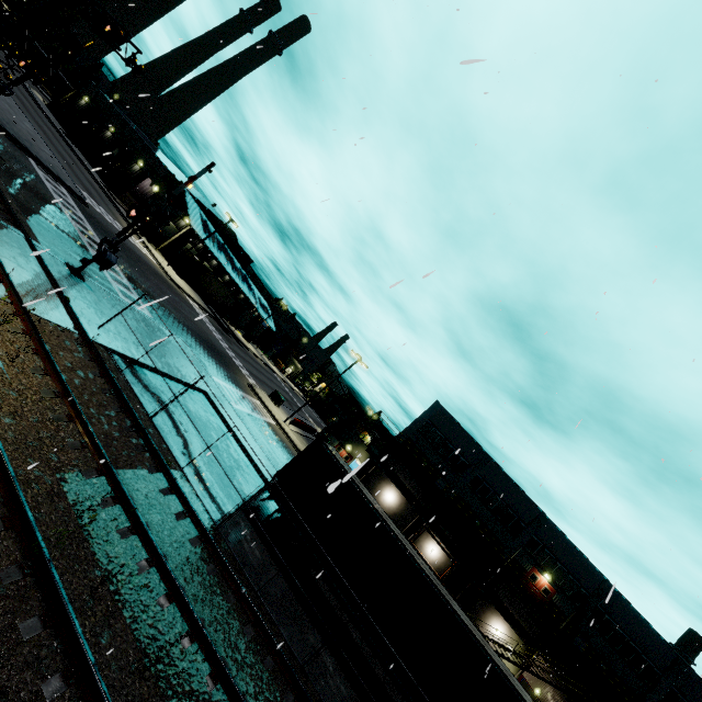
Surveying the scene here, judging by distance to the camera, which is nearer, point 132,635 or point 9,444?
point 132,635

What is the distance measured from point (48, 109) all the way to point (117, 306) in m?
63.5

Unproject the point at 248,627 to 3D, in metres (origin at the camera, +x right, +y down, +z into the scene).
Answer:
(-2.35, 6.34, 8.03)

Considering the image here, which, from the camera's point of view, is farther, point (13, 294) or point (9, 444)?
point (13, 294)

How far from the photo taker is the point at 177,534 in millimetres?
8234

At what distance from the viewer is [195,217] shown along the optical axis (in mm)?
47250

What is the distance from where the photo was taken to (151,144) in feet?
187

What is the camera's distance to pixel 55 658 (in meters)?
4.42

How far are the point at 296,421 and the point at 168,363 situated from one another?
76.3 feet

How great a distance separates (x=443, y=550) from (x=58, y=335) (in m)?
37.9

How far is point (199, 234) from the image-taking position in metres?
46.3

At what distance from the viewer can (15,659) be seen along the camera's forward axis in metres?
4.09

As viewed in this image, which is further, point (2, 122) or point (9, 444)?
point (2, 122)

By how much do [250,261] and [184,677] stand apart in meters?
66.3

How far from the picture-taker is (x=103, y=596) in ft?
18.6

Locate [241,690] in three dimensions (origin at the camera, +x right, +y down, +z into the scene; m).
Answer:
(-2.06, 6.42, 6.64)

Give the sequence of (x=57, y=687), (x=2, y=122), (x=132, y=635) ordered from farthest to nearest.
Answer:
(x=2, y=122) > (x=132, y=635) > (x=57, y=687)

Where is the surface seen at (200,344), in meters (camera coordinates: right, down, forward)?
(-11.96, -0.48, 27.84)

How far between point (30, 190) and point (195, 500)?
19.4m

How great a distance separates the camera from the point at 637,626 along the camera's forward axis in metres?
34.1

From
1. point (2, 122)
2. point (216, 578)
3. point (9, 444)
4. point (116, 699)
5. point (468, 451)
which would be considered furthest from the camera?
point (468, 451)

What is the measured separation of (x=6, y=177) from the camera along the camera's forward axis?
54.2ft

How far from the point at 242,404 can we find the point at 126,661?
69.7 ft
